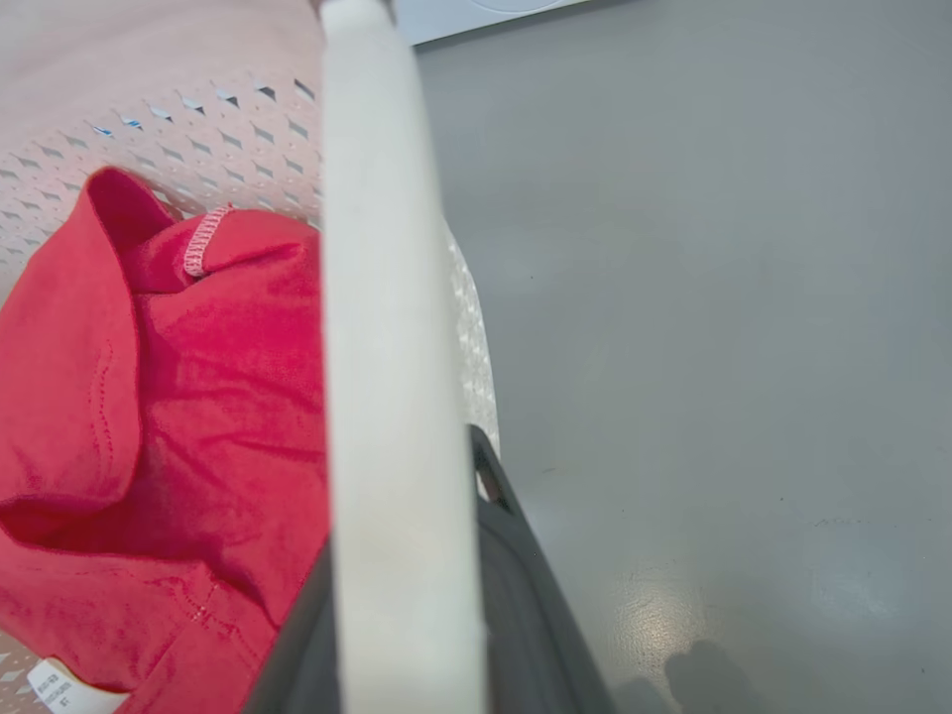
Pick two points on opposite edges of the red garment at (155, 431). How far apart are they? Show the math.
True span: about 14.3 cm
Edge pixels: (85, 682), (209, 244)
Span in pixels = sqrt((209 - 85)^2 + (682 - 244)^2) = 455 px
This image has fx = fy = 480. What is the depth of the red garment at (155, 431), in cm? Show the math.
Distance = focal length * true span / span in pixels = 480 * 14.3 / 455 = 15.1 cm
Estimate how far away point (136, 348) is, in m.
0.147
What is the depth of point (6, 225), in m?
0.166
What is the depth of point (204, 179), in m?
0.147
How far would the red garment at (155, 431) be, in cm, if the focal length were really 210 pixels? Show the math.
Distance = focal length * true span / span in pixels = 210 * 14.3 / 455 = 6.6 cm
